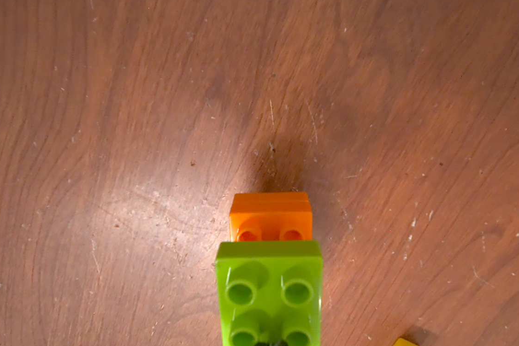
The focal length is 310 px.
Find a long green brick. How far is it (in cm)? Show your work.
Pixel: (268, 273)
Edges: (222, 330), (320, 330)
Apparent size = 320 - 222 = 98 px
True size ≈ 3.0 cm
Distance from the camera = focal length * true size / apparent size = 310 * 3.0 / 98 = 9.5 cm
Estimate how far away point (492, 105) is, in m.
0.142
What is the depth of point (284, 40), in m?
0.134
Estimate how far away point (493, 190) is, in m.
0.155
